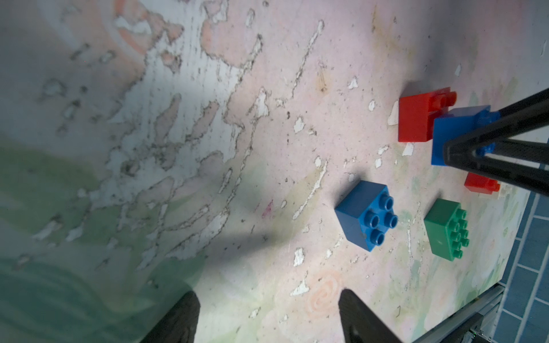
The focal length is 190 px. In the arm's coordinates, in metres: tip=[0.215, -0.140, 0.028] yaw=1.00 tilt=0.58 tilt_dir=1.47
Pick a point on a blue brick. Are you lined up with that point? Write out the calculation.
Blue brick: at (364, 213)
Where the gripper would land: (253, 272)
Gap right in the picture: about 0.067 m
Gap up in the picture: about 0.027 m
Picture right, in the arm's axes = (cos(yaw), sin(yaw)) = (cos(1.00), sin(1.00)) = (0.540, 0.841)
Picture up, in the arm's axes = (-sin(yaw), cos(yaw)) = (-0.841, 0.540)
Move = gap right * picture right + gap up * picture up = 0.067 * (0.540, 0.841) + 0.027 * (-0.841, 0.540) = (0.013, 0.071) m
Goal = tip + move = (0.215, -0.140) + (0.013, 0.071) = (0.228, -0.069) m
Length of the move = sqrt(0.013^2 + 0.071^2) = 0.072 m
Lined up (within 0.02 m)? 0.072 >= 0.02, so no
